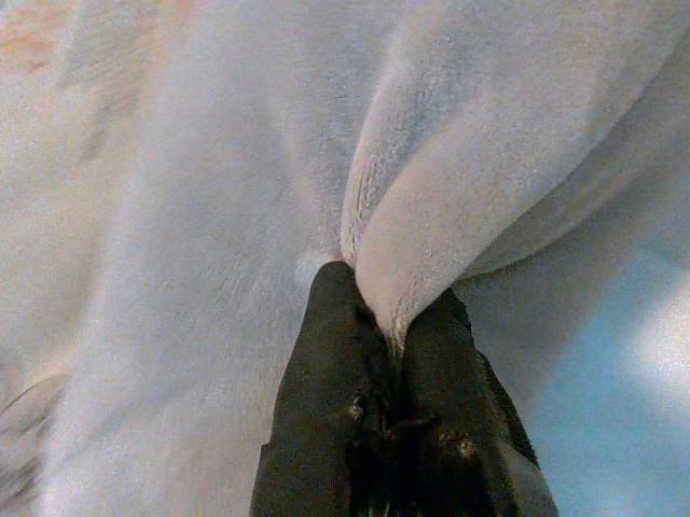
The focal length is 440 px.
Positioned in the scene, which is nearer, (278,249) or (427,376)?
(427,376)

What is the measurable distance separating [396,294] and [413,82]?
41 mm

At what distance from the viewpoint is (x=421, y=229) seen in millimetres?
68

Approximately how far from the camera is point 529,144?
2.69 inches

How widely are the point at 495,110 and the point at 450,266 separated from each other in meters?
0.028

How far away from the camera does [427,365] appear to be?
0.204 ft

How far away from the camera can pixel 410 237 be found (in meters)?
0.068

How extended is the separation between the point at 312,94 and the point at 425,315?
0.062 m

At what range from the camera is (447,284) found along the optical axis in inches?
2.68

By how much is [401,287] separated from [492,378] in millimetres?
19

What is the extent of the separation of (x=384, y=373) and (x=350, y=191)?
0.034m

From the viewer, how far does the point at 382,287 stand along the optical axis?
69 mm

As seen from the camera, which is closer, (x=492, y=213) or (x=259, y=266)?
(x=492, y=213)

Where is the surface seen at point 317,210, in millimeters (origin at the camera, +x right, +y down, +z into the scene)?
(-6, -10, 101)

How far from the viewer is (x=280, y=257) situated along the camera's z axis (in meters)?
0.108

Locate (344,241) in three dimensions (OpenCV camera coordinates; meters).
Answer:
(0.000, -0.002, 0.080)

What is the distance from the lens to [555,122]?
0.228ft

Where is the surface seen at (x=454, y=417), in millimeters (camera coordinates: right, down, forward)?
(15, 22, 59)

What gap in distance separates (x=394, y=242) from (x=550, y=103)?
0.113 feet

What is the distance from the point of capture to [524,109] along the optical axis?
72 mm
